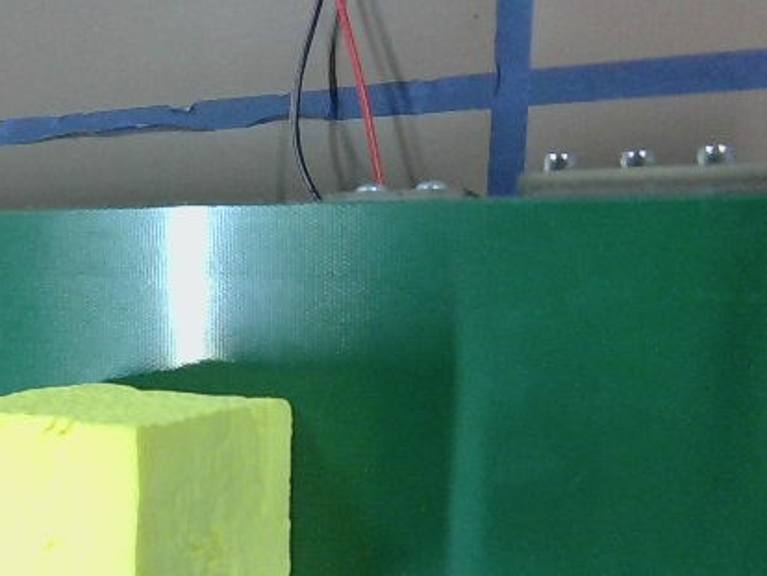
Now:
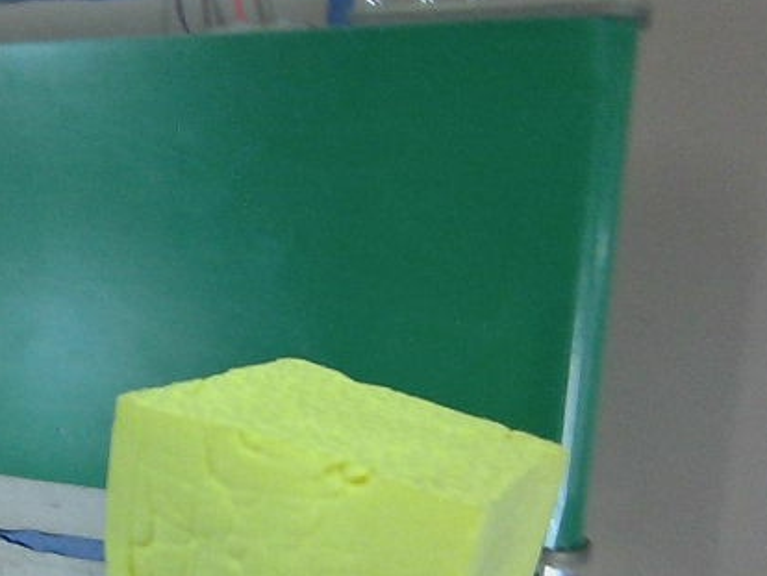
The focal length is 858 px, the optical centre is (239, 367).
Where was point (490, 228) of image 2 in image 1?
[751, 502]
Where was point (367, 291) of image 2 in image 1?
[554, 573]
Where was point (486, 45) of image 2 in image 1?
[743, 229]
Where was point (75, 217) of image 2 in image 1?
hidden
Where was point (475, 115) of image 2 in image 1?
[725, 332]
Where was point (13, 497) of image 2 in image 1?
out of view
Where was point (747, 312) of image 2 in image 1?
out of view
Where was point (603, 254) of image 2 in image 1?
out of view
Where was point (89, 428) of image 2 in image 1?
out of view
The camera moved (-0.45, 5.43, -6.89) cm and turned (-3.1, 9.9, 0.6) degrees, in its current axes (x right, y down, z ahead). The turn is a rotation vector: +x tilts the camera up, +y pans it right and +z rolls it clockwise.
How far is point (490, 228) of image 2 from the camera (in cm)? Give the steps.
In image 1: (751, 502)
Lens distortion: small
With the camera's turn undone = (751, 502) rotated by (3.1, -9.9, -0.6) degrees = (566, 442)
Shift in y = 442 - 228 = 214 px
Pixels from centre = 442 - 367 = 75 px
Depth = (focal length * move down - pixels from centre * move ahead) / shift = (858 * 5.43 - 75 * (-6.89)) / 214 = (4658.94 - (-516.75)) / 214 = 5175.69 / 214 = 24.2 cm
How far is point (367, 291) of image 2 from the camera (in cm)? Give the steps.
In image 1: (554, 573)
Lens distortion: small
With the camera's turn undone = (554, 573) rotated by (3.1, -9.9, -0.6) degrees = (394, 514)
Shift in y = 514 - 291 = 223 px
Pixels from centre = 514 - 367 = 147 px
Depth = (focal length * move down - pixels from centre * move ahead) / shift = (858 * 5.43 - 147 * (-6.89)) / 223 = (4658.94 - (-1012.83)) / 223 = 5671.77 / 223 = 25.4 cm
